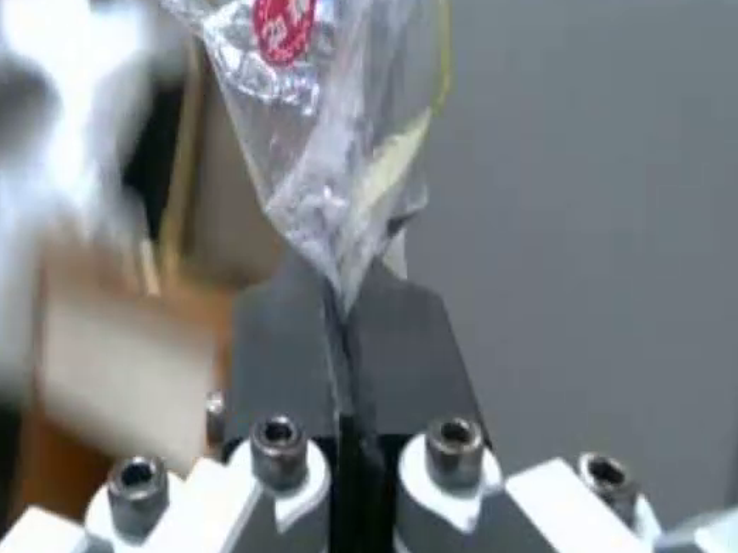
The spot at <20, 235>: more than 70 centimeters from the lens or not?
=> yes
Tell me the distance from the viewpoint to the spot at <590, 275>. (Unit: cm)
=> 99.8
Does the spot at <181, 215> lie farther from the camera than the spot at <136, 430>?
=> yes
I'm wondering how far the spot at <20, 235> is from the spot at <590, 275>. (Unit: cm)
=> 79.6
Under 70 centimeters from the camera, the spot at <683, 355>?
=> no
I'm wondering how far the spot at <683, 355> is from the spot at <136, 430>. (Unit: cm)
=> 71.3
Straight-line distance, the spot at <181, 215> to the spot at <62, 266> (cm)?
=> 20.4
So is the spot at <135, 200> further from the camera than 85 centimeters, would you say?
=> yes
